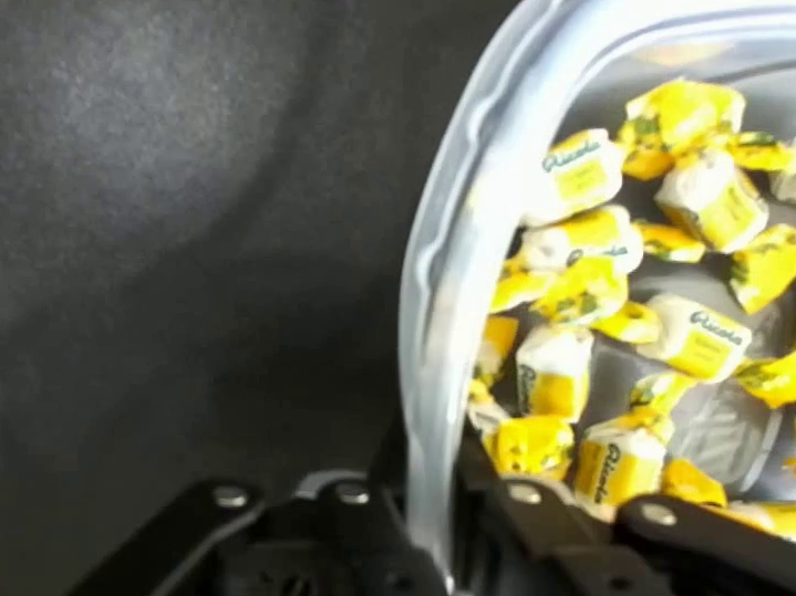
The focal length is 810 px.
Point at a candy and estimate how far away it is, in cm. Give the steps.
Location: (703, 343)
Opposite edges: (678, 369), (705, 308)
Size in the image = √((705 - 678)² + (369 - 308)²) = 67 px
Actual size ≈ 1.4 cm
Depth = focal length · actual size / size in the image = 810 · 1.4 / 67 = 16.9 cm
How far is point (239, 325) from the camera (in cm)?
20.0
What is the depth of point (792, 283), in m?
0.187
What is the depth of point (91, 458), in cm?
20.6
